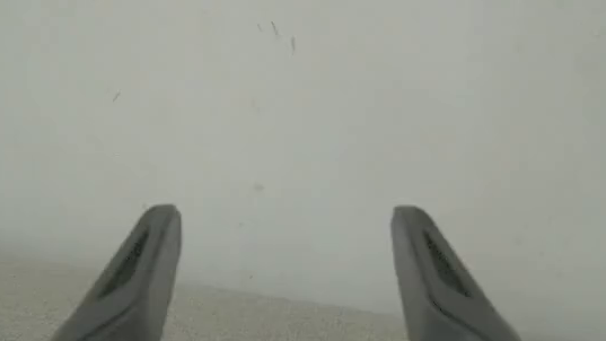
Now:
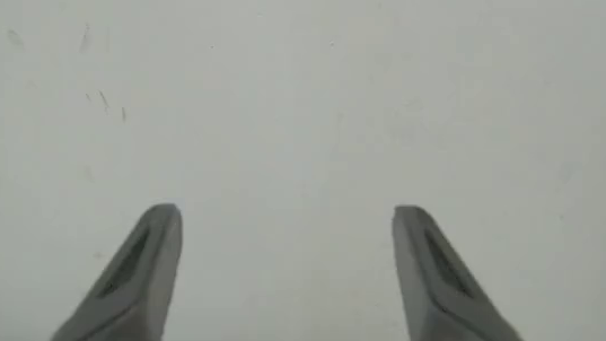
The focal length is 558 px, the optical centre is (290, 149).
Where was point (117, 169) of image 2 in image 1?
[284, 101]
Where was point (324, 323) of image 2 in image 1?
[484, 269]
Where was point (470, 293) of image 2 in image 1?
on the gripper
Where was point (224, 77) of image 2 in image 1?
[399, 5]
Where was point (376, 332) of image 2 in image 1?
[540, 283]
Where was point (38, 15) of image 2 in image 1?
out of view
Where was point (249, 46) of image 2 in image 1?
out of view
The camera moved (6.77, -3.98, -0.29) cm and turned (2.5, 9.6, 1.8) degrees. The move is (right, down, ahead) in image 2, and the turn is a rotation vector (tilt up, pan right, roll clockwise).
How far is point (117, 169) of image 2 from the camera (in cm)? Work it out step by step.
Same point in image 1: (284, 101)
Lens distortion: small
Without the rotation = (284, 101) rotated by (-2.5, -9.6, -1.8) degrees = (188, 127)
Parallax in x = 188 - 117 = 71 px
Pixels from centre = 188 - 290 = -102 px
Depth = (focal length · move right - pixels from centre · move ahead) / parallax = (558 · 6.77 - (-102) · (-0.29)) / 71 = (3777.66 - 29.58) / 71 = 3748.08 / 71 = 52.8 cm
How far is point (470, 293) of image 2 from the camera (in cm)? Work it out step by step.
Same point in image 1: it moves with the camera, so can't triangulate
Estimated depth ≈ 8.5 cm
